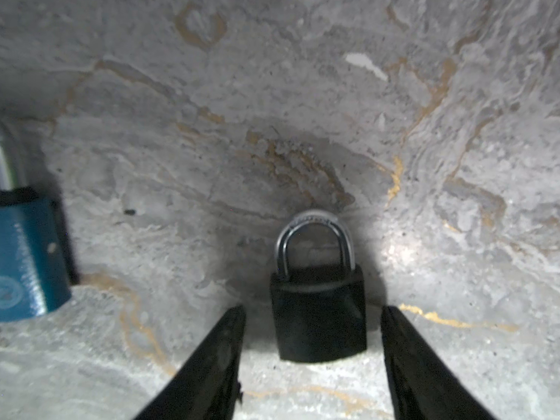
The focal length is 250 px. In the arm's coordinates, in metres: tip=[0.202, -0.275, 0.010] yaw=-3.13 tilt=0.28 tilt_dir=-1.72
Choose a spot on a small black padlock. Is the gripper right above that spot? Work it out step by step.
Small black padlock: at (318, 316)
Where the gripper would land: (311, 325)
Gap right in the picture ~ 0.001 m
Gap up in the picture ~ 0.010 m
Picture right, in the arm's axes = (cos(yaw), sin(yaw)) = (cos(-3.13), sin(-3.13)) = (-1.000, -0.012)
Picture up, in the arm's axes = (-sin(yaw), cos(yaw)) = (0.012, -1.000)
Move = gap right * picture right + gap up * picture up = 0.001 * (-1.000, -0.012) + 0.010 * (0.012, -1.000) = (-0.001, -0.010) m
New position = tip + move = (0.202, -0.275) + (-0.001, -0.010) = (0.201, -0.285) m
Distance to move = sqrt((-0.001)**2 + (-0.010)**2) = 0.010 m
Lined up (within 0.02 m)? 0.010 < 0.02, so yes
